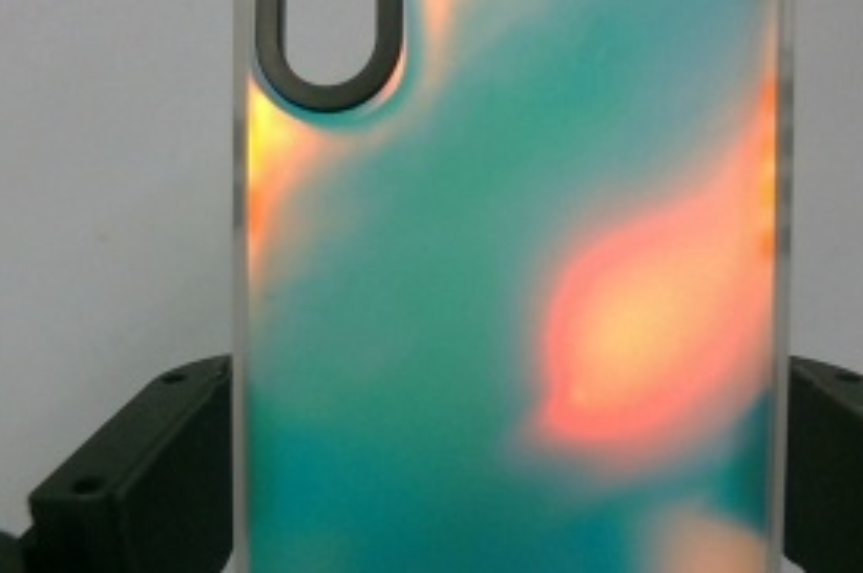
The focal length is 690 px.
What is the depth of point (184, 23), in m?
0.235
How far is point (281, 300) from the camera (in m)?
0.076
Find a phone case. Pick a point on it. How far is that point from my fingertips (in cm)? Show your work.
Where the fingertips would meet: pixel (502, 392), depth ~ 11.4 cm
Phone case: pixel (511, 196), depth ~ 7.5 cm
Ahead = object depth - fingertip depth = 7.5 - 11.4 = -3.9 cm
Right of the fingertips ~ -0.2 cm
Down from the fingertips ~ -2.4 cm
Straight-line distance = sqrt(ahead**2 + right**2 + down**2) = sqrt((-3.9)**2 + (-0.2)**2 + (-2.4)**2) = 4.6 cm
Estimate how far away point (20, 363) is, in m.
0.180
